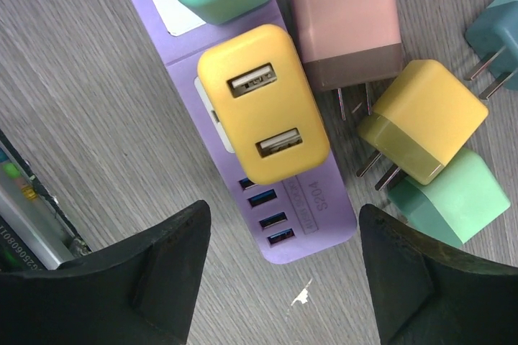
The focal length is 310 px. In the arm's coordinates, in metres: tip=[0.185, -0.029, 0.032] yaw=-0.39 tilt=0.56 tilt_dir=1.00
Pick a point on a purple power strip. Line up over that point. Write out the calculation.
Purple power strip: at (319, 226)
Where the gripper would land: (283, 211)
Gap right in the picture ≈ 0.016 m
Gap up in the picture ≈ -0.004 m
Picture right, in the arm's axes = (cos(yaw), sin(yaw)) = (cos(-0.39), sin(-0.39)) = (0.925, -0.380)
Picture up, in the arm's axes = (-sin(yaw), cos(yaw)) = (0.380, 0.925)
Move = gap right · picture right + gap up · picture up = 0.016 · (0.925, -0.380) + (-0.004) · (0.380, 0.925) = (0.013, -0.010) m
Goal = tip + move = (0.185, -0.029) + (0.013, -0.010) = (0.198, -0.039) m
Distance to move = √(0.013² + (-0.010)²) = 0.016 m
Lined up to begin with (within 0.02 m)? 0.016 < 0.02, so yes
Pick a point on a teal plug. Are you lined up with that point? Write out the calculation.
Teal plug: at (448, 208)
Where the gripper would land: (283, 211)
Gap right in the picture ≈ 0.081 m
Gap up in the picture ≈ 0.001 m
Picture right, in the arm's axes = (cos(yaw), sin(yaw)) = (cos(-0.39), sin(-0.39)) = (0.925, -0.380)
Picture up, in the arm's axes = (-sin(yaw), cos(yaw)) = (0.380, 0.925)
Move = gap right · picture right + gap up · picture up = 0.081 · (0.925, -0.380) + 0.001 · (0.380, 0.925) = (0.075, -0.030) m
Goal = tip + move = (0.185, -0.029) + (0.075, -0.030) = (0.260, -0.059) m
Distance to move = √(0.075² + (-0.030)²) = 0.081 m
Lined up (within 0.02 m)? 0.081 ≥ 0.02, so no
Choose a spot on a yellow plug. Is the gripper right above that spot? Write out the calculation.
Yellow plug: at (251, 75)
Where the gripper would land: (283, 211)
Gap right in the picture ≈ -0.013 m
Gap up in the picture ≈ 0.064 m
Picture right, in the arm's axes = (cos(yaw), sin(yaw)) = (cos(-0.39), sin(-0.39)) = (0.925, -0.380)
Picture up, in the arm's axes = (-sin(yaw), cos(yaw)) = (0.380, 0.925)
Move = gap right · picture right + gap up · picture up = -0.013 · (0.925, -0.380) + 0.064 · (0.380, 0.925) = (0.012, 0.064) m
Goal = tip + move = (0.185, -0.029) + (0.012, 0.064) = (0.197, 0.035) m
Distance to move = √(0.012² + 0.064²) = 0.065 m
Lined up (within 0.02 m)? 0.065 ≥ 0.02, so no
